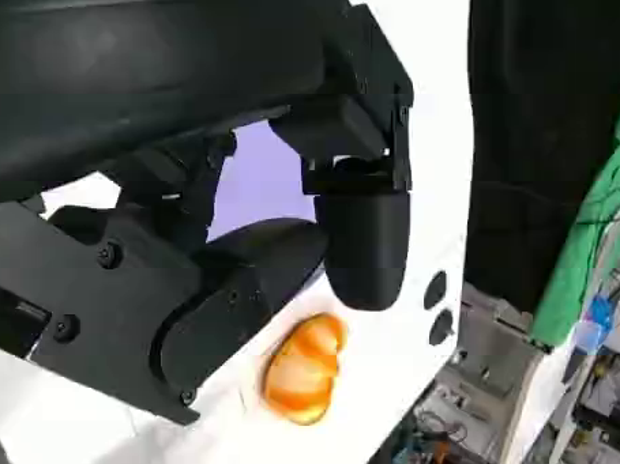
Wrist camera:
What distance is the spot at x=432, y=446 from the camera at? 246cm
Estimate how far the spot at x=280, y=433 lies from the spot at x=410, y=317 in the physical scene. 23cm
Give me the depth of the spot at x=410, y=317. 66cm
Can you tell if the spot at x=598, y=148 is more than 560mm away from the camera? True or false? true
